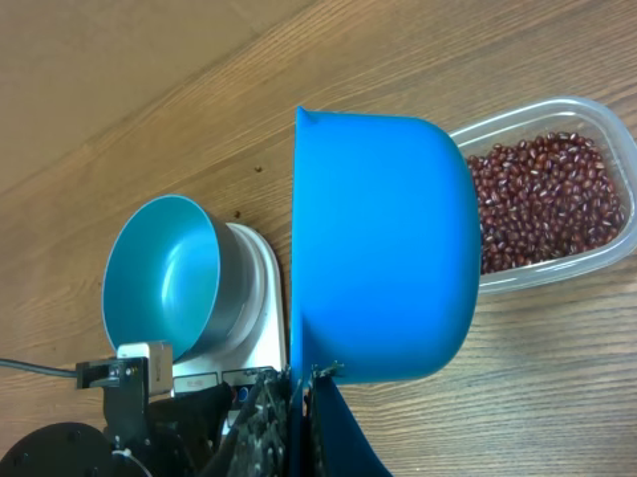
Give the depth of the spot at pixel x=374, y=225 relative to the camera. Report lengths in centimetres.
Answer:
9.3 centimetres
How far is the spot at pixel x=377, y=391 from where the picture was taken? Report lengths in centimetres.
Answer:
37.5 centimetres
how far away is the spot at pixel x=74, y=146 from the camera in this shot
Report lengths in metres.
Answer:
0.734 metres
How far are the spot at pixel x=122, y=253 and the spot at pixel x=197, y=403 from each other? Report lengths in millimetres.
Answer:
182 millimetres
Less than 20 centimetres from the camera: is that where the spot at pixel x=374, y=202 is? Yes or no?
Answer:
yes
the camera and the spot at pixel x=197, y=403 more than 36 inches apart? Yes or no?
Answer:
no
